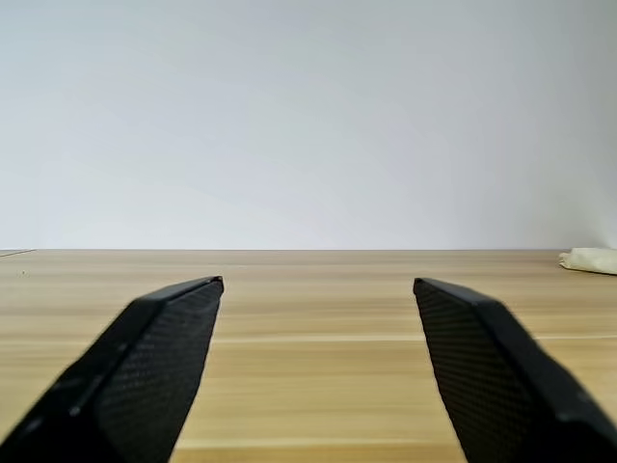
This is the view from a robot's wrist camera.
- How much distance separates the camera from the white wall at (x=288, y=115)?
- approximately 0.535 meters
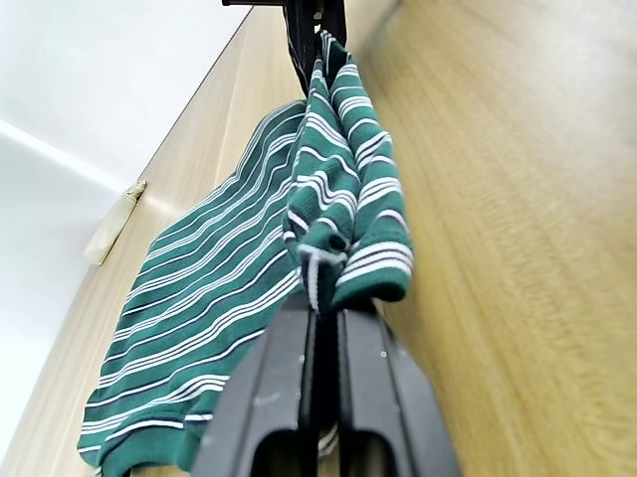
- How much distance separates the camera from the spot at (x=557, y=456)?
- approximately 0.070 meters
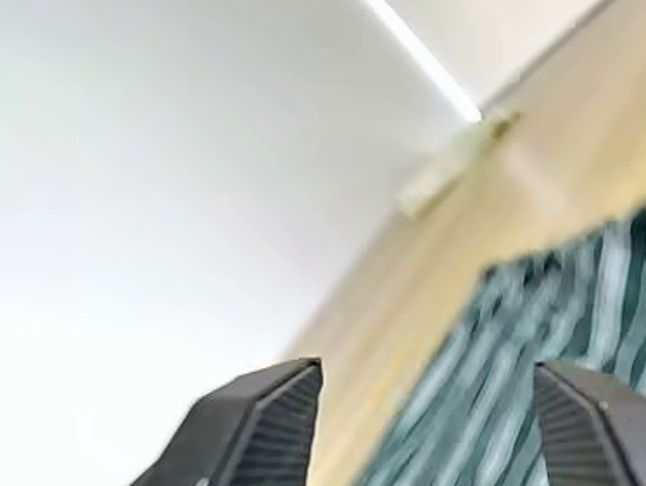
- How much distance separates the camera from the spot at (x=158, y=291)?
- approximately 0.703 meters
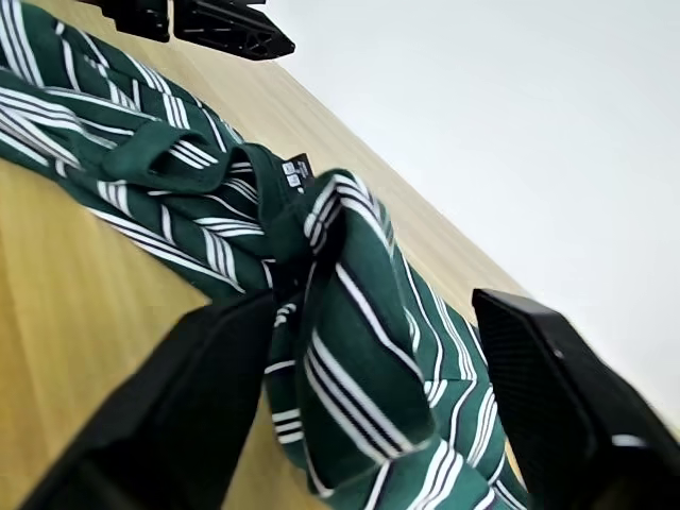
- How much distance separates the camera from the spot at (x=104, y=311)?
- approximately 0.140 meters
